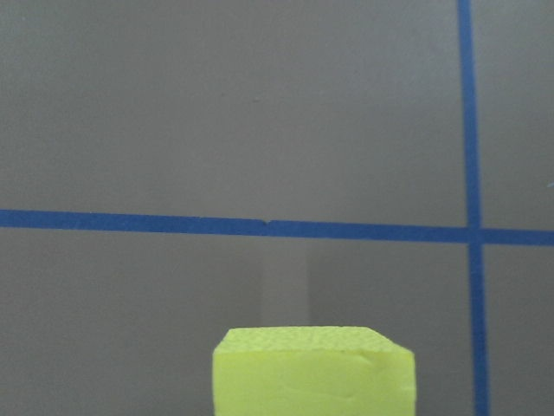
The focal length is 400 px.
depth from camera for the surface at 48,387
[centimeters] 21 cm.
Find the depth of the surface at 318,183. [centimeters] 25 cm.
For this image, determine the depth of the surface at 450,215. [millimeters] 253 mm.
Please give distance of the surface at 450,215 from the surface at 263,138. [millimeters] 127 mm.
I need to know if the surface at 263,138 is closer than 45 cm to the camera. Yes.
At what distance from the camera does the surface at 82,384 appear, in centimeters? 22 cm.
